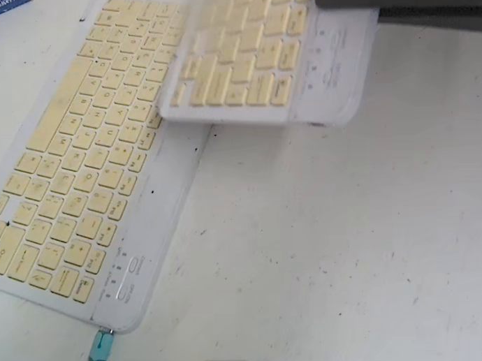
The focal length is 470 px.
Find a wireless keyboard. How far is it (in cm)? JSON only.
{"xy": [65, 236], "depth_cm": 31.0}
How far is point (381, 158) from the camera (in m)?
0.29
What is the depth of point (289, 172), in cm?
29.8
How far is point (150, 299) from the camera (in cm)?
27.7
